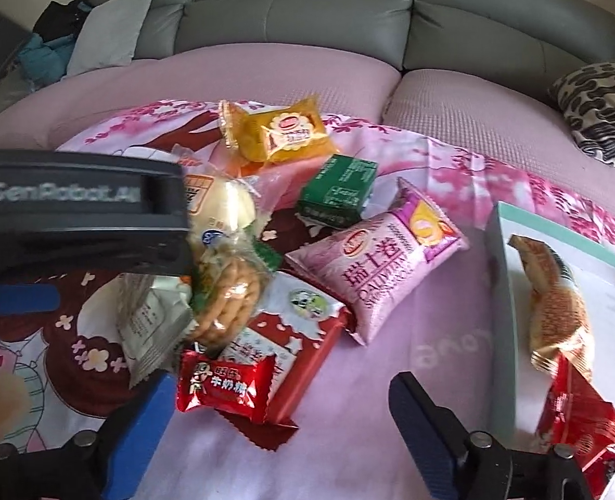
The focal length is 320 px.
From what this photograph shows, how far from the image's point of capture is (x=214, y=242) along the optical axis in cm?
16.8

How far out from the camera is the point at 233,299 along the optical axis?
5.33 inches

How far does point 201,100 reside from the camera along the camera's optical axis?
1.486 feet

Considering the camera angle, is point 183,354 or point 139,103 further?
point 139,103

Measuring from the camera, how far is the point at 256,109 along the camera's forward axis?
0.38 meters

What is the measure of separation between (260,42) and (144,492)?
104.1cm

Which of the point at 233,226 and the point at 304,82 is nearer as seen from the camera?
the point at 233,226

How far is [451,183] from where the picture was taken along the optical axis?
0.28 metres

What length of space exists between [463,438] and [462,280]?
5.66 inches

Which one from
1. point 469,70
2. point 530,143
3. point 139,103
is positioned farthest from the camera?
point 469,70

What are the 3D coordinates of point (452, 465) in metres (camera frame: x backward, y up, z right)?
(-0.060, -0.051, 0.038)

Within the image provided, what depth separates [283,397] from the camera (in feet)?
0.40

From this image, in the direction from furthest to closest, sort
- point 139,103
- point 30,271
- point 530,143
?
point 139,103 > point 530,143 > point 30,271

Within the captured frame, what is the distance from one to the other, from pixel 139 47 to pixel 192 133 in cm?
101.0

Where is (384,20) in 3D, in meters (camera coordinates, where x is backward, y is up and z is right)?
(-0.743, 0.678, 0.238)

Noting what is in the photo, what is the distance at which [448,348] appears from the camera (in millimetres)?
160

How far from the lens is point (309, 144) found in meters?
0.27

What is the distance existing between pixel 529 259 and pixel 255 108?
352mm

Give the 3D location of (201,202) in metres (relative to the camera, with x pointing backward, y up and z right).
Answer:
(-0.178, 0.028, -0.061)

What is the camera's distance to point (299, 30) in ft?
2.58

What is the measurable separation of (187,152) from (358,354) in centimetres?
18.0

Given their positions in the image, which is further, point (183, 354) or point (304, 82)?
point (304, 82)

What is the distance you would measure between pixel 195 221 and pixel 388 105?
48.4 cm
